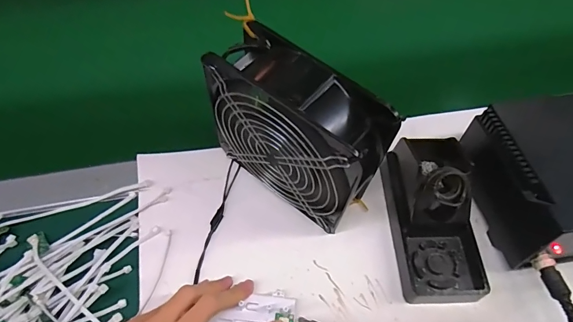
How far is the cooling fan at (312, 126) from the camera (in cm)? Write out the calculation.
Opposite edges: (203, 54), (370, 182)
Actual size ≈ 18.7 cm
Size in pixels = √((370 − 203)² + (182 − 54)²) = 210 px
Focal length ≈ 370 px
Distance = focal length × actual size ÷ size in pixels = 370 × 18.7 ÷ 210 = 32.9 cm
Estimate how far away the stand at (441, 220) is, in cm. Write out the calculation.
Opposite edges: (420, 138), (446, 302)
Actual size ≈ 15.4 cm
Size in pixels = √((446 − 420)² + (302 − 138)²) = 166 px
Distance = focal length × actual size ÷ size in pixels = 370 × 15.4 ÷ 166 = 34.3 cm
